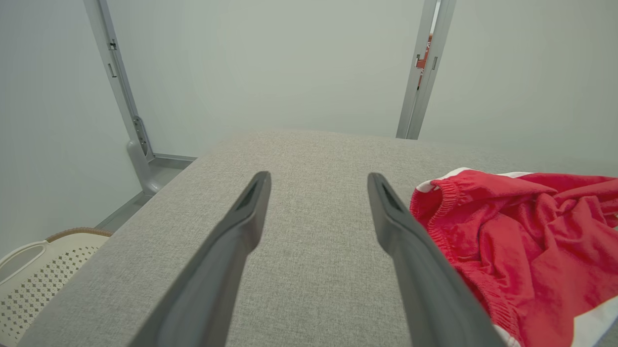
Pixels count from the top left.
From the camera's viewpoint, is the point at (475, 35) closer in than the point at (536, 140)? Yes.
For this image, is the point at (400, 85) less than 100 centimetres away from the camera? Yes.
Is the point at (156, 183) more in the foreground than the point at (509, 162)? No.
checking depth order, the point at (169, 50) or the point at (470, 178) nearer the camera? The point at (470, 178) sits closer.
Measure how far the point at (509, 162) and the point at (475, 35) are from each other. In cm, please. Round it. Looks like 42 centimetres.
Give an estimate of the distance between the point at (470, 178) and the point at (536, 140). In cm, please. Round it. They're about 75 centimetres apart.
